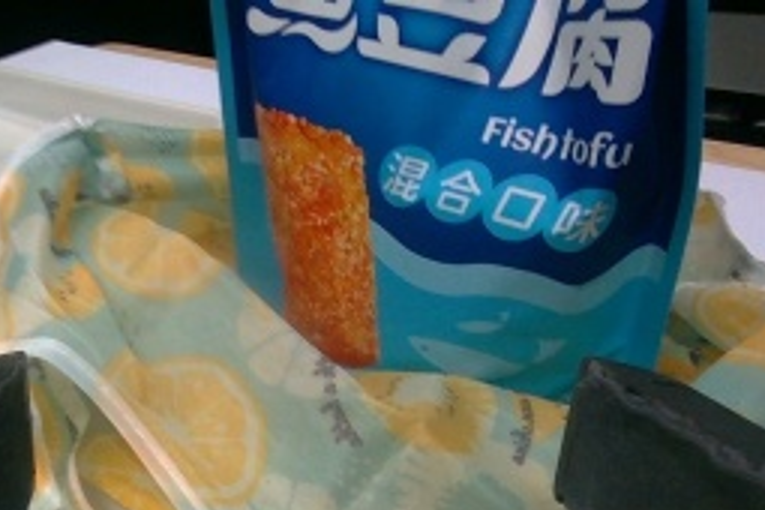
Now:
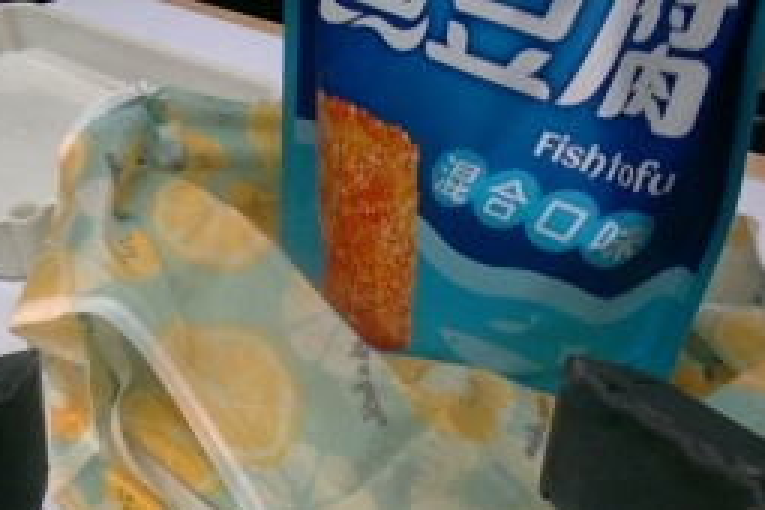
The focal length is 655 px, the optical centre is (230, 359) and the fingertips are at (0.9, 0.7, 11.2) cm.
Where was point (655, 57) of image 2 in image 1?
[593, 24]
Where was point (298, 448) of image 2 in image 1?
[269, 480]
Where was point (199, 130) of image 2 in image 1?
[141, 160]
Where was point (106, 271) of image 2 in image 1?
[44, 310]
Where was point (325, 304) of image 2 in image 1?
[285, 324]
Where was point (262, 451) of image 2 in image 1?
[230, 488]
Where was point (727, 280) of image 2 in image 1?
[700, 257]
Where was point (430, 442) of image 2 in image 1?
[409, 459]
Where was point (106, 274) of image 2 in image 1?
[44, 313]
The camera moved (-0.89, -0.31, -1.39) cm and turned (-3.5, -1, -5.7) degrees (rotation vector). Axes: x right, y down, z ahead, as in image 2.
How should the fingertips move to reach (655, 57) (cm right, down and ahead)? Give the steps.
Match in image 1: (593, 24)
Lens distortion: small
Without the rotation = (593, 24) rotated by (3.5, 1, 5.7) degrees = (655, 9)
Parallax in y = 9 - 57 = -48 px
Pixels from centre = 9 - 359 = -350 px
Depth = (focal length × move down - pixels from centre × move ahead) / parallax = (655 × (-0.31) - (-350) × (-1.39)) / (-48) = (-203.05 - 486.5) / (-48) = -689.55 / (-48) = 14.4 cm
Right of the camera ≈ 9.5 cm
Down from the camera ≈ -6.7 cm
Offset = (right, down, depth) - fingertips = (9.5, -6.7, 14.4) - (0.9, 0.7, 11.2) = (8.6, -7.4, 3.2) cm
Between the fingers? no
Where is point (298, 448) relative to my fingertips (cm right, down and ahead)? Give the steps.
Match in image 1: (269, 480)
Lens distortion: small
Without the rotation = (269, 480) rotated by (3.5, 1, 5.7) degrees = (270, 443)
Parallax in x = 270 - 298 = -28 px
Pixels from centre = 270 - 230 = 40 px
Depth = (focal length × move right - pixels from centre × move ahead) / parallax = (655 × (-0.89) - 40 × (-1.39)) / (-28) = (-582.95 - (-55.6)) / (-28) = -527.35 / (-28) = 18.8 cm
Right of the camera = (x - centre x) × depth / focal length = (298 - 230) × 18.8 / 655 = 2.0 cm
Down from the camera = (y - centre y) × depth / focal length = (448 - 359) × 18.8 / 655 = 2.6 cm
Offset = (right, down, depth) - fingertips = (2.0, 2.6, 18.8) - (0.9, 0.7, 11.2) = (1.1, 1.9, 7.6) cm
Between the fingers? no
